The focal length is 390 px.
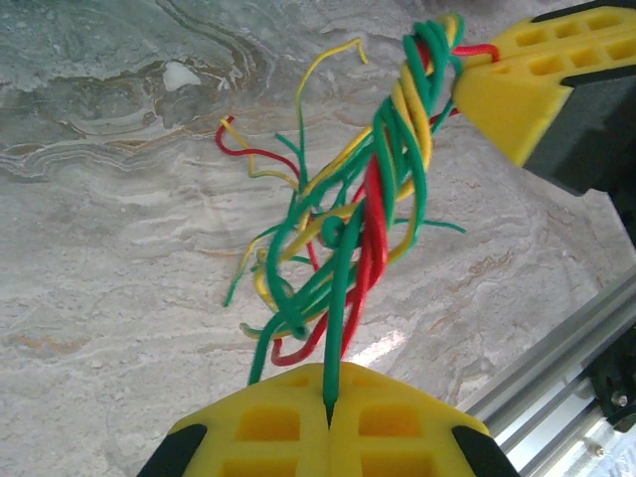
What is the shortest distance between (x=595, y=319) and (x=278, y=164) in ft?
1.106

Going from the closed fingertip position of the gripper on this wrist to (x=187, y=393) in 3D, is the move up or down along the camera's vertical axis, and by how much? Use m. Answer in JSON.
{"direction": "down", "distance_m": 0.055}

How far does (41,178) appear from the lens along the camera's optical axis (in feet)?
0.680

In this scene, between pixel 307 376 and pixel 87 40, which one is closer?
pixel 307 376

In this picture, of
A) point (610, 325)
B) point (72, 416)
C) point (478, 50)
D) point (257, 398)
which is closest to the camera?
point (257, 398)

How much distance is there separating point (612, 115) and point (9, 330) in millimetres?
280

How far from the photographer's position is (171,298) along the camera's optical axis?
227 millimetres

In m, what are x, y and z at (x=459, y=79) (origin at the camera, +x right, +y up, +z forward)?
(0.053, 0.062, 0.150)

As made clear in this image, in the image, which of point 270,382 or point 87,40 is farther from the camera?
point 87,40

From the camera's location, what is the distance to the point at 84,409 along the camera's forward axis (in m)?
0.206

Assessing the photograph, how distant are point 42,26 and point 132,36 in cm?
4.5

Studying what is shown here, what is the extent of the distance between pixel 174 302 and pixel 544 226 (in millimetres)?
319

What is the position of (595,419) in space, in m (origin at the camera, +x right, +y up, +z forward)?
(0.253, -0.168, 0.358)

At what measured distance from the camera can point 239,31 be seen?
25.8cm

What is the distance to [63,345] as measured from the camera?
0.671 ft

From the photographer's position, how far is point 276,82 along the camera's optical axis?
26.5 centimetres

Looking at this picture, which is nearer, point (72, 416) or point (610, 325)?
point (72, 416)

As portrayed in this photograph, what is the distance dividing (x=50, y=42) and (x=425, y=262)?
0.277 metres

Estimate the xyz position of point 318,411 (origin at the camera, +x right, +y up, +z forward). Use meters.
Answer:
(-0.001, -0.030, 0.068)

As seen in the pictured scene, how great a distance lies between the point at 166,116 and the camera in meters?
0.235

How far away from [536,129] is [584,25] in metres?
0.044

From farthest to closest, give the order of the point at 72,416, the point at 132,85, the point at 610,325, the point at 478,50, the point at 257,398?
the point at 610,325, the point at 132,85, the point at 72,416, the point at 478,50, the point at 257,398

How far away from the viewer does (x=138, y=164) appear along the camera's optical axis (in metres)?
0.227

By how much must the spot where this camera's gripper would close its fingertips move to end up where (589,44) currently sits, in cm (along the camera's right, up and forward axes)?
(9.2, 10.3, 4.1)

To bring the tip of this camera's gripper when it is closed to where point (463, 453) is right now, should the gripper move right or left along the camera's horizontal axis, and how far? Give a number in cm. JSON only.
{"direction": "right", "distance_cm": 1.9}

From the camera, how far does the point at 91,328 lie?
211mm

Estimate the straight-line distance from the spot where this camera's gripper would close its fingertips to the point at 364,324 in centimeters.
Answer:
18.5
